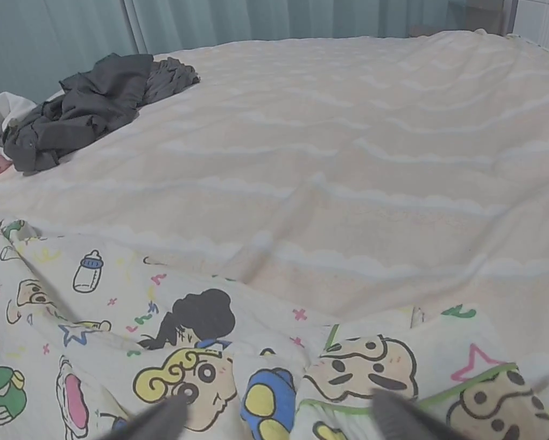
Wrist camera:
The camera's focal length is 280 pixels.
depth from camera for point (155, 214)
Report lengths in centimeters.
25.6 cm.
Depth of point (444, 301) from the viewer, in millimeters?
156 mm.
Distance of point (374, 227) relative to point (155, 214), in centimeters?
19.8 cm.
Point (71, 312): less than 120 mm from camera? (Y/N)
N.
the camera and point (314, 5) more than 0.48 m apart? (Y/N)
Y.
